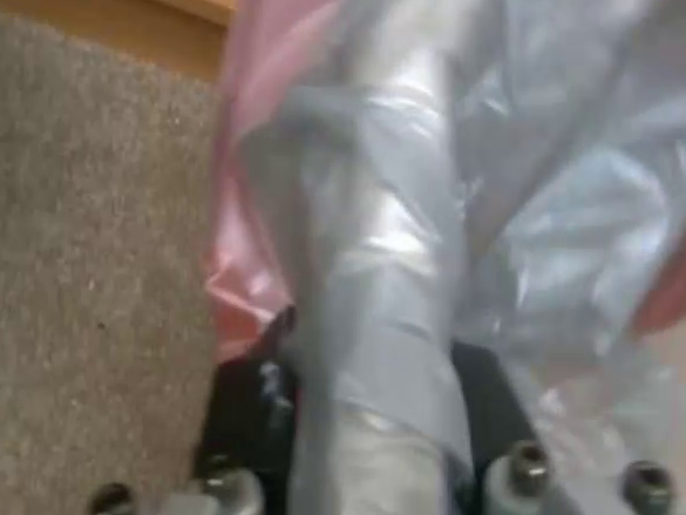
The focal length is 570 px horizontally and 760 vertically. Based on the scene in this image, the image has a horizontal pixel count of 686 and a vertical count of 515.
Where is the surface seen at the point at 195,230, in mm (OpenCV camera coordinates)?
(-108, -14, 412)

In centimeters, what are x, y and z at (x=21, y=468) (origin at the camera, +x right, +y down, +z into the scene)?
(-18.3, 9.0, 30.8)

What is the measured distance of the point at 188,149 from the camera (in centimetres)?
43.5

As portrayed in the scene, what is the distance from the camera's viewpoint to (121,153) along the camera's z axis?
0.412 meters

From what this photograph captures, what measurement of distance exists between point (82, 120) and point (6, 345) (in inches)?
5.54

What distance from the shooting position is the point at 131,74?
1.446 feet

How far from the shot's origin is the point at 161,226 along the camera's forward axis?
40.1cm

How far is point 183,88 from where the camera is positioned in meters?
0.454

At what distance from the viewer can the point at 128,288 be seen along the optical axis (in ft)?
1.228

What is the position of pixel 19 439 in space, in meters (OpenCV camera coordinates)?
(-0.187, 0.079, 0.313)

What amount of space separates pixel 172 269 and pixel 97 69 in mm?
138

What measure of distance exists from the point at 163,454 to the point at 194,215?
0.442 feet

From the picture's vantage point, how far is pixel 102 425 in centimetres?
33.5

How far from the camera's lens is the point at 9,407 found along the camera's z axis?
317mm

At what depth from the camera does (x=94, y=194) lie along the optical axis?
1.284 ft
